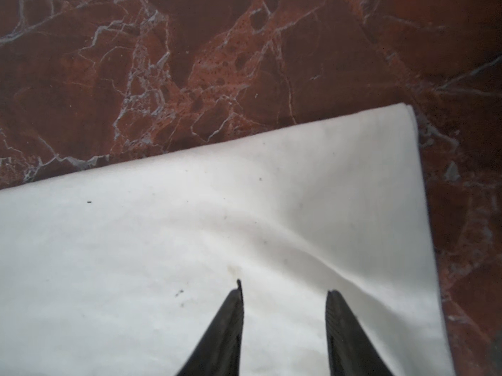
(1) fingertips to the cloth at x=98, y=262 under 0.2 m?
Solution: Yes.
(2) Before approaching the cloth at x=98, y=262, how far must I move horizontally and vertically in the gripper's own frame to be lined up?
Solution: Left by 0.118 m and down by 0.037 m.
